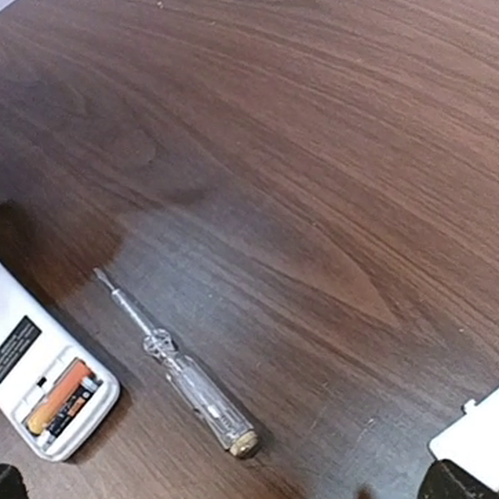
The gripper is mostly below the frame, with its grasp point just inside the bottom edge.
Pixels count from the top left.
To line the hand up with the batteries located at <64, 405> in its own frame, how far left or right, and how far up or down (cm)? left: 7.4 cm; down: 6.3 cm
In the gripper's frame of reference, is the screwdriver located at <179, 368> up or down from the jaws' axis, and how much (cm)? down: 4.5 cm
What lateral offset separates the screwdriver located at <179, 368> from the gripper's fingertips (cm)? left: 1.9 cm
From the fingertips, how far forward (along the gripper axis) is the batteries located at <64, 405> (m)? 0.094 m
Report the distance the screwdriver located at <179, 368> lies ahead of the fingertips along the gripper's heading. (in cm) 10.4 cm
